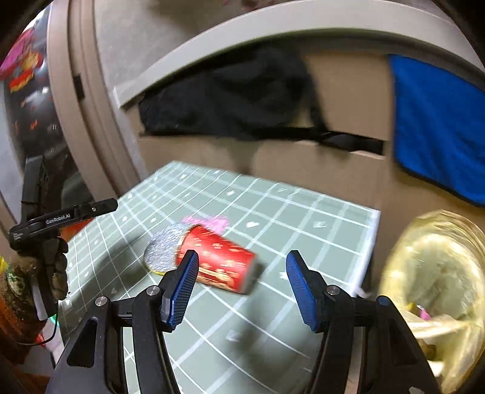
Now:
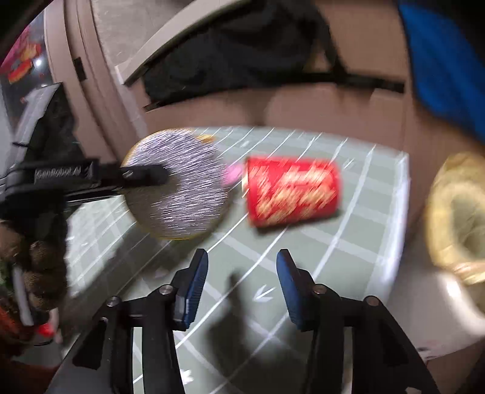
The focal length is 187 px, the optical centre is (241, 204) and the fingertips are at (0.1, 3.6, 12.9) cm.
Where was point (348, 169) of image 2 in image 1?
[321, 223]
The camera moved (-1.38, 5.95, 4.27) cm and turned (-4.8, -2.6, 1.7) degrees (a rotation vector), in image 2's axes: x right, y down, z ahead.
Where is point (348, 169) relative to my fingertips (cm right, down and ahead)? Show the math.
Match in image 1: (321, 223)
Lens distortion: too large to triangulate
Depth by eye ≈ 21.2 cm
Right of the camera ≈ 14.1 cm
Down from the camera ≈ -4.7 cm
Offset = (right, down, depth) − fingertips = (14.1, -4.7, 21.2) − (0.1, 3.6, 12.9) = (14.0, -8.3, 8.3) cm
If I closed now, would that point be between the fingertips? no
